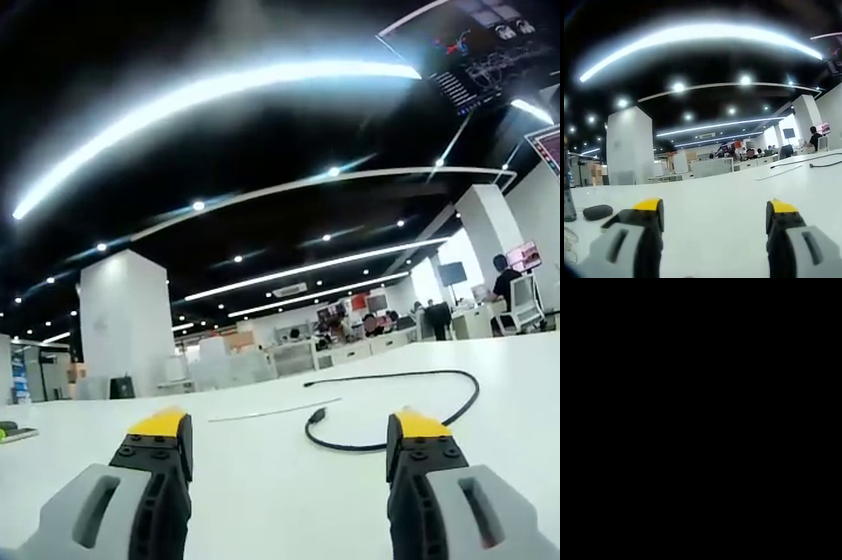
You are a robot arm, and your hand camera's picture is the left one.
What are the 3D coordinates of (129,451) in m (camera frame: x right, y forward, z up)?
(-0.062, 0.069, -0.068)

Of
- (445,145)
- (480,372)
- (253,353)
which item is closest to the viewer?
(480,372)

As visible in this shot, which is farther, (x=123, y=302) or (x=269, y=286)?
(x=269, y=286)

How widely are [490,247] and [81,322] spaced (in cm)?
626.6

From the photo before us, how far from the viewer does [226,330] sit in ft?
18.554

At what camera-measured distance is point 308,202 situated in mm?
3703

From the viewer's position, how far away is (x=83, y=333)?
8.491 feet

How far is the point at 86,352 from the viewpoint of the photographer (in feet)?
8.223

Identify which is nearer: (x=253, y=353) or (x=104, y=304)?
(x=253, y=353)

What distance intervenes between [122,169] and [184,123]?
90.3 centimetres

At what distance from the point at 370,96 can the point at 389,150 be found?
967 millimetres

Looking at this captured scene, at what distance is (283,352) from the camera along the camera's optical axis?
2.314m

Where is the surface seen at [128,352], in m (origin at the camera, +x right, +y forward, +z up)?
(-1.819, 2.483, -0.837)

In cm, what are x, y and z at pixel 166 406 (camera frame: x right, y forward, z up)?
(-41.3, 74.8, -45.1)

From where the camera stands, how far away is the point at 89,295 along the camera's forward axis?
107.25 inches

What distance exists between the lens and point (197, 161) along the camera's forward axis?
2467 mm

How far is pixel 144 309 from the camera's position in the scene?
2957 millimetres

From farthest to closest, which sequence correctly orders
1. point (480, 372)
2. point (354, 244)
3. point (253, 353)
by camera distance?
point (354, 244) → point (253, 353) → point (480, 372)

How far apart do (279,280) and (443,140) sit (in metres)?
4.249

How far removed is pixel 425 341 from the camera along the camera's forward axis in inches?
82.81

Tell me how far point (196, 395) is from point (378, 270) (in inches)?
214.64

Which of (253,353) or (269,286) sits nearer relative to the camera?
(253,353)

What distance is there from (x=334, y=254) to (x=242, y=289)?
87.66 inches
